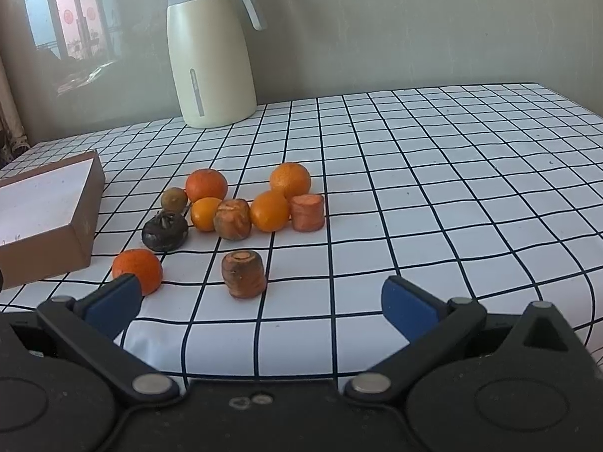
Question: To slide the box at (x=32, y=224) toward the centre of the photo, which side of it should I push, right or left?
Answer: left

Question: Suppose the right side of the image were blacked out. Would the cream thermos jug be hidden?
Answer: no

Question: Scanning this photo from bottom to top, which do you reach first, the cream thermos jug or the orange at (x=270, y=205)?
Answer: the orange

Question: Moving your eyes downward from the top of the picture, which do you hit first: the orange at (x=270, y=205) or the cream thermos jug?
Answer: the cream thermos jug

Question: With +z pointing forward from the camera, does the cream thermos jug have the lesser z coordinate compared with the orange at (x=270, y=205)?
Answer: no

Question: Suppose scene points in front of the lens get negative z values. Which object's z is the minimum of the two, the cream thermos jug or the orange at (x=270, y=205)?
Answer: the cream thermos jug

